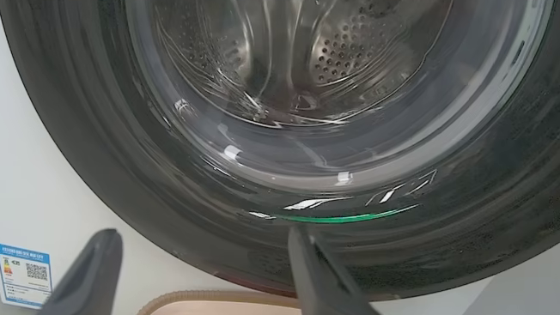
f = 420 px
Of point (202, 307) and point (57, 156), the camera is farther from point (202, 307).
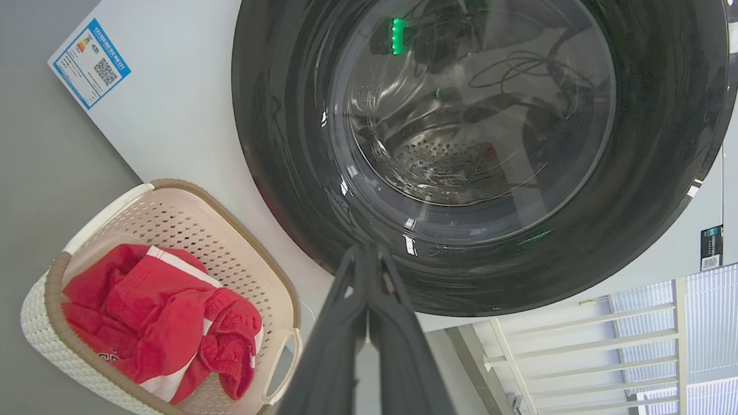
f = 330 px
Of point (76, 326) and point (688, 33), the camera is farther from point (76, 326).
